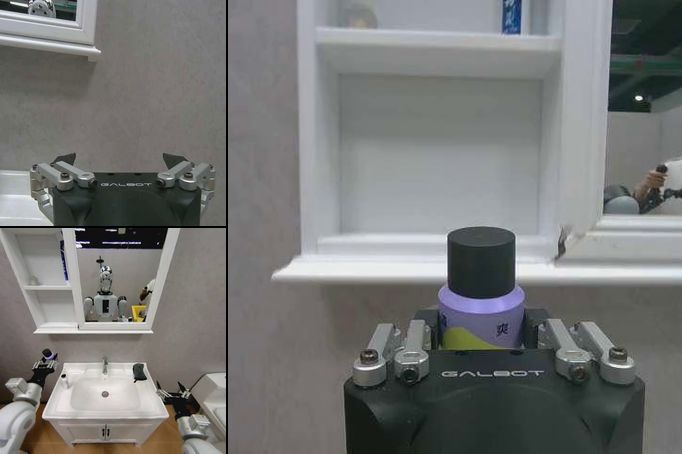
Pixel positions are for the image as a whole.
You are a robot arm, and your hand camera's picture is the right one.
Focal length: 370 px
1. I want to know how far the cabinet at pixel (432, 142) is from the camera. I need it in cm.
49.5 cm.
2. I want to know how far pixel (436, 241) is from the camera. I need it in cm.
42.0 cm.
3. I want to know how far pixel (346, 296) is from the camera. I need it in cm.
50.8 cm.
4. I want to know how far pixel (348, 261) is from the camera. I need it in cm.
41.3 cm.
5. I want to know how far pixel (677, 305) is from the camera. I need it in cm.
52.2 cm.
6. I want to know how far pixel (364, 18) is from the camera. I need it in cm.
43.6 cm.
